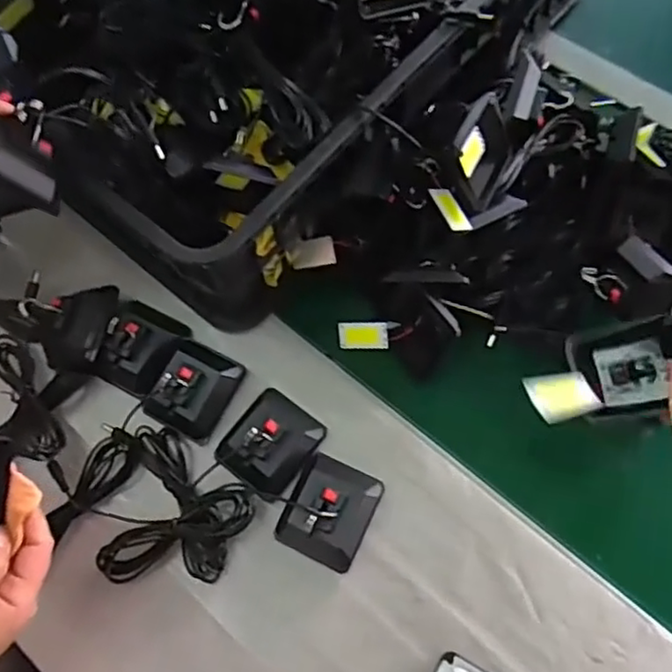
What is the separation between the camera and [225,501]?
1.754 ft

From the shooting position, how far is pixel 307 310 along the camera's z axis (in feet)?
2.014

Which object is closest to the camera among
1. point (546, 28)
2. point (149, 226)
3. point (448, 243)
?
point (149, 226)

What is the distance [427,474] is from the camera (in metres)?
0.544

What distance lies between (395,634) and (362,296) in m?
0.289

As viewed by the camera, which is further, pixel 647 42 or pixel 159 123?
pixel 647 42

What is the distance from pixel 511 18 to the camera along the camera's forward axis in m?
0.648

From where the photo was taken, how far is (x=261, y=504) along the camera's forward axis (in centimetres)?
53.8

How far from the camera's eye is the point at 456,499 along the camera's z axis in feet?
1.760

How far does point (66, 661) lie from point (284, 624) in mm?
173

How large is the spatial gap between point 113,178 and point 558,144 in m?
0.395

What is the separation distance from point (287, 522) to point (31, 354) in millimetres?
280

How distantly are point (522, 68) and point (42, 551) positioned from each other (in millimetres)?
545

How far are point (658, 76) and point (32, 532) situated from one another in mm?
854

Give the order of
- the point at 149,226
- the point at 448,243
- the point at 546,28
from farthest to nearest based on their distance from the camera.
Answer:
the point at 546,28
the point at 448,243
the point at 149,226

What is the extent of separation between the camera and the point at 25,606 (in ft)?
1.352

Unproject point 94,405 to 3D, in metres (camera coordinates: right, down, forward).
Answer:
(-0.224, 0.064, 0.606)

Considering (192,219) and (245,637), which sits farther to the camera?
(192,219)

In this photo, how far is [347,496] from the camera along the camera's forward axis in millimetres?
518

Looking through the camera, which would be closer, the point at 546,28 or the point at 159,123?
the point at 159,123

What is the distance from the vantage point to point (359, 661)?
0.500m

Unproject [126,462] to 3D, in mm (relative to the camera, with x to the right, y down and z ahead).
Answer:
(-180, 108, 559)

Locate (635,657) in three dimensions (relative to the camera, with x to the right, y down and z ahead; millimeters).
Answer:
(224, 241, 489)
